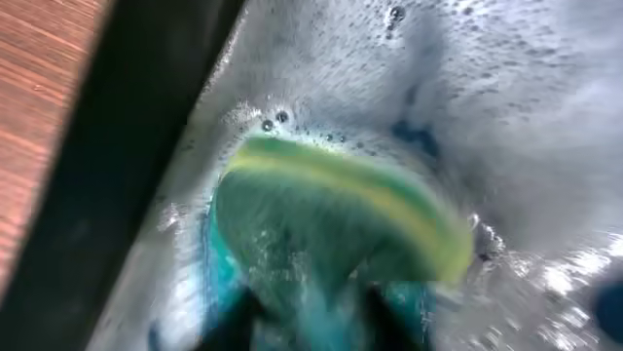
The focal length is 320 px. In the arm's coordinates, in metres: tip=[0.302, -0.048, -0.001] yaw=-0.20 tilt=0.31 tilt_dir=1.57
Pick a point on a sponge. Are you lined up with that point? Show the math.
Sponge: pixel (331, 214)
Spot straight below the gripper: (311, 271)
Gap right in the image: about 0.006 m
Gap up in the image: about 0.022 m
Image right, in the arm's axes = (cos(yaw), sin(yaw)) = (cos(-0.20), sin(-0.20)) = (0.980, -0.199)
Image up, in the arm's axes = (-sin(yaw), cos(yaw)) = (0.199, 0.980)
Move = gap right * image right + gap up * image up = 0.006 * (0.980, -0.199) + 0.022 * (0.199, 0.980) = (0.010, 0.020) m
Target = tip + move = (0.302, -0.048) + (0.010, 0.020) = (0.312, -0.028) m
Length of the move = sqrt(0.010^2 + 0.020^2) = 0.022 m
Lined up (within 0.02 m)? 0.022 >= 0.02, so no
